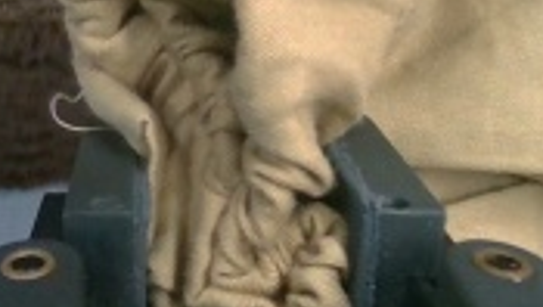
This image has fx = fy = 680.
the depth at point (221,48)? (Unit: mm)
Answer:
90 mm
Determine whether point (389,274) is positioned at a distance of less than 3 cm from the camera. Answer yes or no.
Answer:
no
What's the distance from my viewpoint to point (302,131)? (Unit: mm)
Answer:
84 mm
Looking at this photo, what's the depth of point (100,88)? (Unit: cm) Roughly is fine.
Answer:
9 cm
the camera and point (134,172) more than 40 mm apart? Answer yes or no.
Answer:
yes
